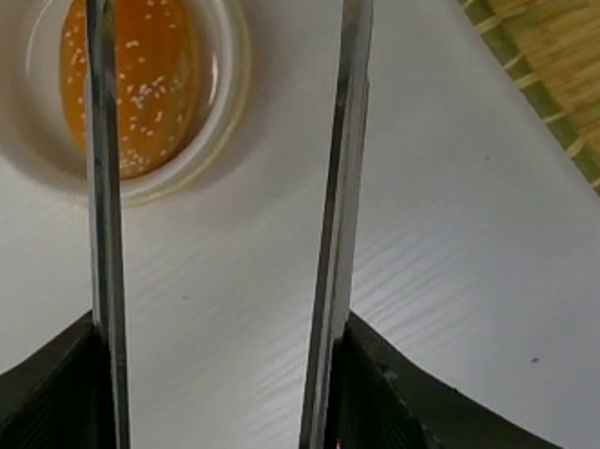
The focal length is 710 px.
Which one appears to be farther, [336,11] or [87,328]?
[336,11]

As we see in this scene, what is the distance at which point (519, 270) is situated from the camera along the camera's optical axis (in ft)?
1.06

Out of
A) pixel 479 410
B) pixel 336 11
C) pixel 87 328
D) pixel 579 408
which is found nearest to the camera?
pixel 479 410

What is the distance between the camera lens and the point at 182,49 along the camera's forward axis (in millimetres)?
271

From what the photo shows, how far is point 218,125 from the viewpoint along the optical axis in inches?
10.42

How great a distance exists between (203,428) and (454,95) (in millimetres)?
193

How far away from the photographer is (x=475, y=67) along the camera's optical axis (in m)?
0.31

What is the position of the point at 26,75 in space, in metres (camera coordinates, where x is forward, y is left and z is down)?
(0.299, 0.119, -0.065)

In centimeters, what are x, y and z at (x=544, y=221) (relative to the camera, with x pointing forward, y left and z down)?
(32.1, -10.6, -0.1)

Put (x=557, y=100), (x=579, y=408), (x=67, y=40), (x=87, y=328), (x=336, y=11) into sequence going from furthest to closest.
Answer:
(x=579, y=408) > (x=336, y=11) > (x=557, y=100) > (x=67, y=40) > (x=87, y=328)

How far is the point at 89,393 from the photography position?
118 mm

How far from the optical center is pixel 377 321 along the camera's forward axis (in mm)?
330

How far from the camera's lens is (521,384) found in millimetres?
331

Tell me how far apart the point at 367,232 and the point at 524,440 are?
23.9 centimetres

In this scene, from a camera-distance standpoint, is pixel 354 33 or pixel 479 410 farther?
pixel 354 33

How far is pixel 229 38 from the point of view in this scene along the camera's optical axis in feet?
0.85

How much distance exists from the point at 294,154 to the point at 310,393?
112 mm

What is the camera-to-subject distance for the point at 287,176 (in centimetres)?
32.1

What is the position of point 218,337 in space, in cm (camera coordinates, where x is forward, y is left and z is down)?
(33.3, 3.9, 5.3)

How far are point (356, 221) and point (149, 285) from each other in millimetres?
101

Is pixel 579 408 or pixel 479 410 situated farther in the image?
pixel 579 408

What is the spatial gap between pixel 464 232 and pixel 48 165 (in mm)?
182

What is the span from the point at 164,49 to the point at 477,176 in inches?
5.77
